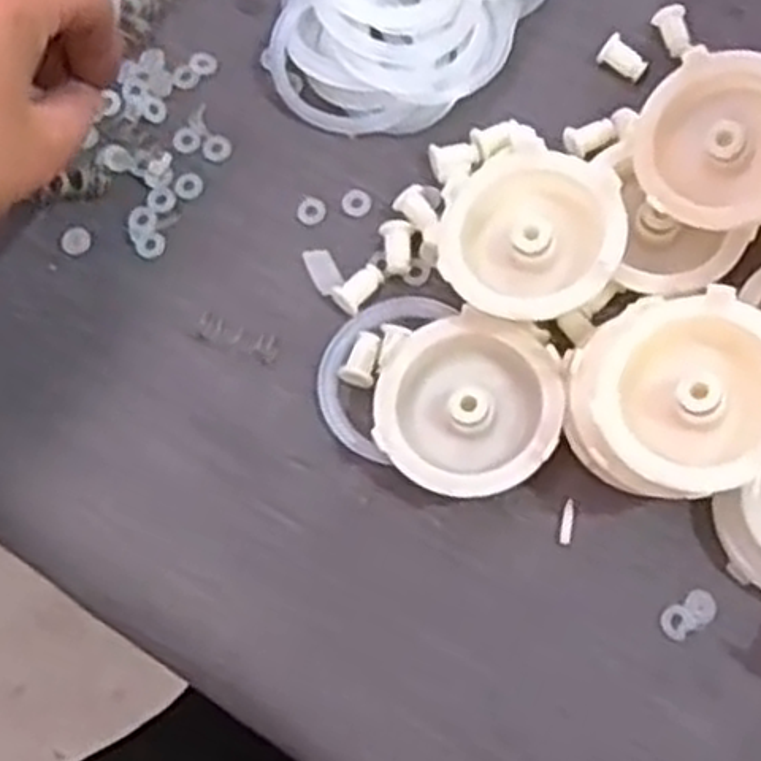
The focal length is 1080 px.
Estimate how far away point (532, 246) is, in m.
0.312
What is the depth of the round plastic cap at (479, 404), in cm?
32.1
